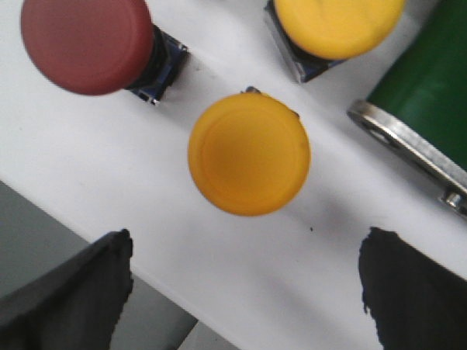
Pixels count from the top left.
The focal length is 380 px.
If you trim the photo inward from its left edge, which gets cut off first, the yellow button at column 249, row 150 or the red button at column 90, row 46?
The red button
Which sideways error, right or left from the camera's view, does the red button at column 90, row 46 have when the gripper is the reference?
Left
